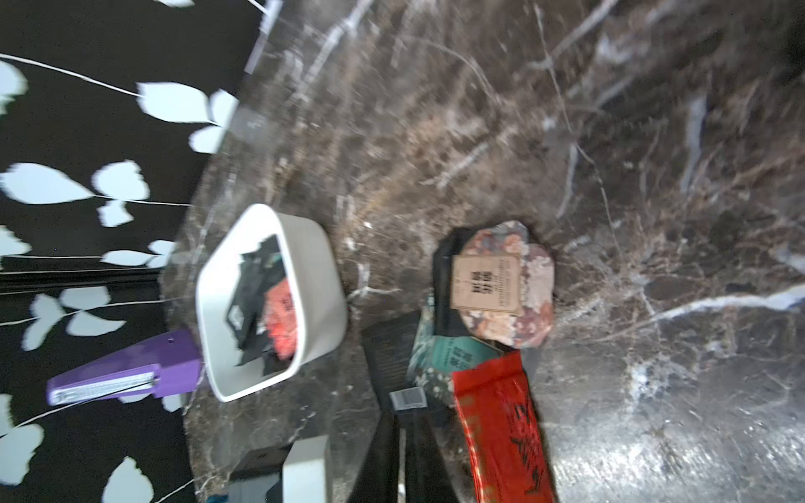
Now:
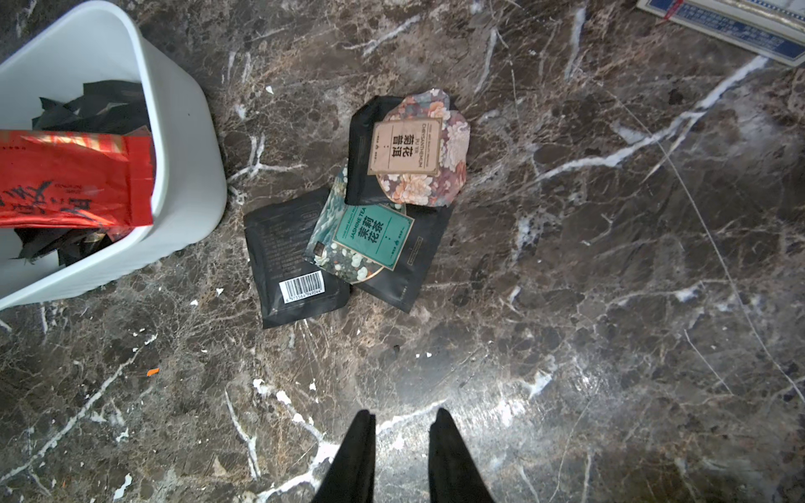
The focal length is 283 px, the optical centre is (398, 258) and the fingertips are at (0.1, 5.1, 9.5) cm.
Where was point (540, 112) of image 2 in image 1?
[648, 237]
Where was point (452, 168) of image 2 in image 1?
[536, 309]
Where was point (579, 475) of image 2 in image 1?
out of view
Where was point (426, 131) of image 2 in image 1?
[504, 268]
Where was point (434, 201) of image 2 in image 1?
[519, 343]
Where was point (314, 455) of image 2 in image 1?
out of view
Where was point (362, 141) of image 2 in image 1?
[443, 273]
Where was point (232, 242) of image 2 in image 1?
[354, 349]
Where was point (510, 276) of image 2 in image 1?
[625, 430]
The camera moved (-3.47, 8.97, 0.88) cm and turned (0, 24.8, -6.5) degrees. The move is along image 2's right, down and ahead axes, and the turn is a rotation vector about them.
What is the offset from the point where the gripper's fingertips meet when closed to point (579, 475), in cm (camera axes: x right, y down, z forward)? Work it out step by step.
Same point in image 1: out of view, so can't triangulate
Estimated depth ≈ 17.5 cm
Right of the camera ≈ 11.3 cm
Down from the camera ≈ 12.6 cm
From the fingertips = (right, down, depth) - fingertips = (11.3, 12.6, 17.5) - (0.1, 5.1, 9.5) = (11.2, 7.5, 8.0) cm
Is that point where the fingertips would close? no
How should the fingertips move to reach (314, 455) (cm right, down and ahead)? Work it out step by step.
Same point in image 1: out of view, so can't triangulate
Estimated depth ≈ 21.8 cm
Right of the camera ≈ -6.5 cm
Down from the camera ≈ 14.2 cm
From the fingertips = (right, down, depth) - fingertips = (-6.5, 14.2, 21.8) - (0.1, 5.1, 9.5) = (-6.6, 9.1, 12.3) cm
Is that point where the fingertips would close? no
